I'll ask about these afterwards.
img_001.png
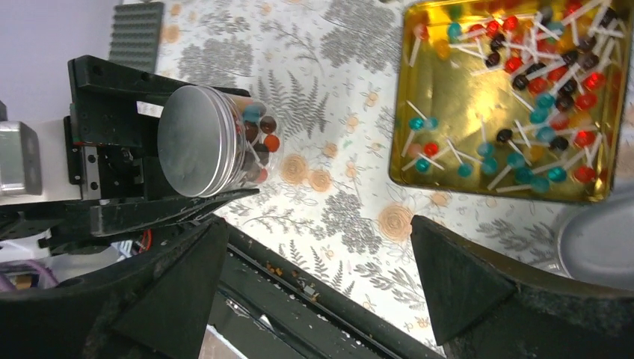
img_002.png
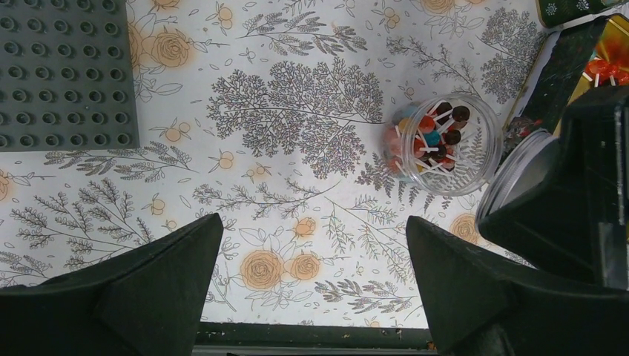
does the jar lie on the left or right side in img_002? right
